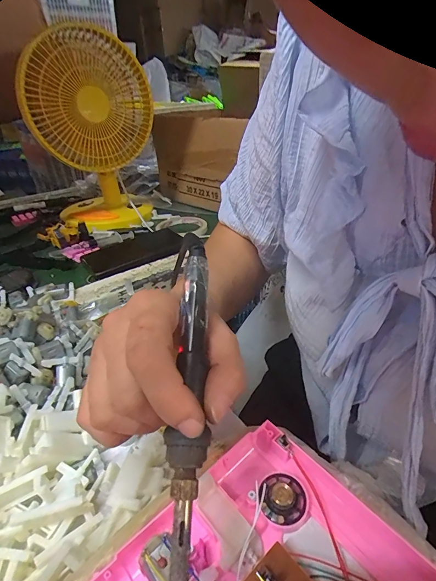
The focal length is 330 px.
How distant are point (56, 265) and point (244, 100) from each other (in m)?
1.321

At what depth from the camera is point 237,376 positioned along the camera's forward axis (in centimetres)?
17.1

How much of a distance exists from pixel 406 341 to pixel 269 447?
0.115 metres

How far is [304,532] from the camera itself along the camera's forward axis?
0.190m

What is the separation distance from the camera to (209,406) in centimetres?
16.2

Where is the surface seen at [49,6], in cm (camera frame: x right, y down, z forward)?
(-107.2, -180.1, 208.0)

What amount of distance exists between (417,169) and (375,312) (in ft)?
0.265

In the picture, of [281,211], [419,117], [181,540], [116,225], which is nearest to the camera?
[419,117]

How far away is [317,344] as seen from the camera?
0.260m

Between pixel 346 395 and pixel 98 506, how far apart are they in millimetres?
195

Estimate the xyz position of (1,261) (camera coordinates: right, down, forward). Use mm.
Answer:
(-364, -49, 552)

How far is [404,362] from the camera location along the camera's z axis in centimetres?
20.4

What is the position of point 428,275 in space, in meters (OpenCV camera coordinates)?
(0.110, -0.008, 0.171)

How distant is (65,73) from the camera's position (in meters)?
0.517

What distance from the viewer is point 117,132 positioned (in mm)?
600

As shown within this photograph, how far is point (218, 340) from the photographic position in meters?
0.188

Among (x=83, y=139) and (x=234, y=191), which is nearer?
(x=234, y=191)

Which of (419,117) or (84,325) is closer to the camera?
(419,117)

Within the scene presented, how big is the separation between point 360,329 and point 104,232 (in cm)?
53.3

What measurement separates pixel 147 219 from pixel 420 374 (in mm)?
603

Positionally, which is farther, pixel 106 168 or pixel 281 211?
pixel 106 168

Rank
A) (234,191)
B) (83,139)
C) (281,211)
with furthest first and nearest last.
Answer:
(83,139), (234,191), (281,211)

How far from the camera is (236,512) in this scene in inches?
7.49
